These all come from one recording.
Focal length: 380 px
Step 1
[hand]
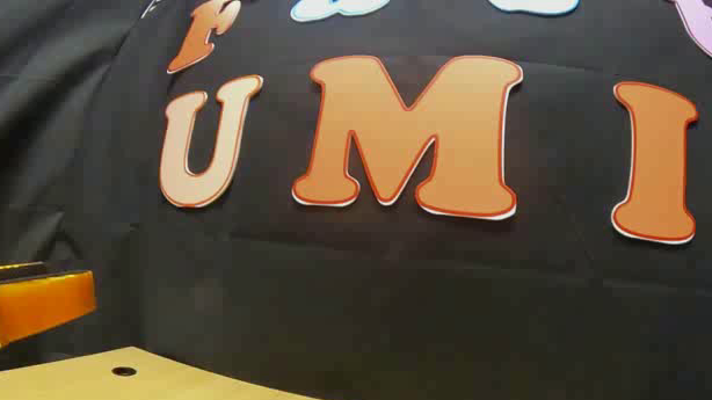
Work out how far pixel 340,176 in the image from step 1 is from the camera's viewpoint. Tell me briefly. Approximately 27 inches.
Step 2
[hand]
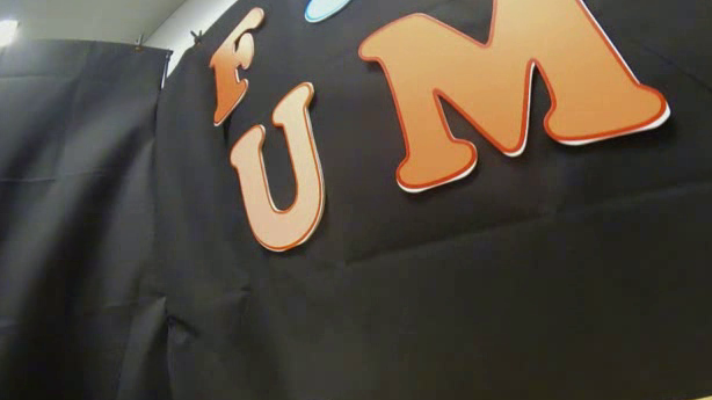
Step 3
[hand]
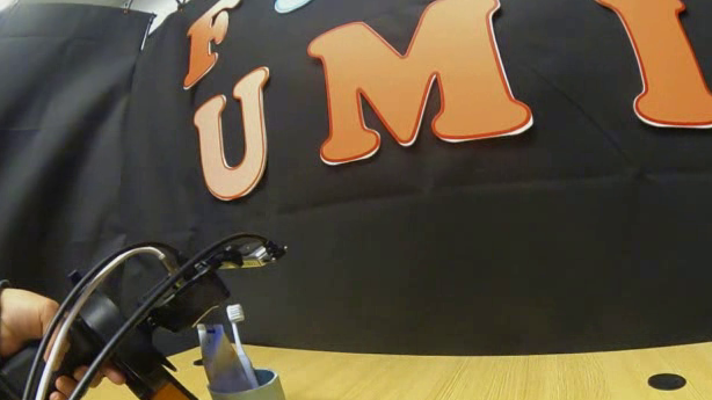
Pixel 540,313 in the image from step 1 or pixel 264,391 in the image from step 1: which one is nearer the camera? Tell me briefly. Pixel 540,313 in the image from step 1, by the look of it.
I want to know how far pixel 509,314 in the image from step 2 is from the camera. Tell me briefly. Estimated at 17 inches.
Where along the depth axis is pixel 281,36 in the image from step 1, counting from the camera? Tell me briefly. Somewhere near 33 inches.
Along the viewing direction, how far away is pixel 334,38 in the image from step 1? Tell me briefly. 30 inches or so.
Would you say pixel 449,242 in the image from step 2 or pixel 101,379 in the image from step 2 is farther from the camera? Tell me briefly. Pixel 101,379 in the image from step 2 is more distant.
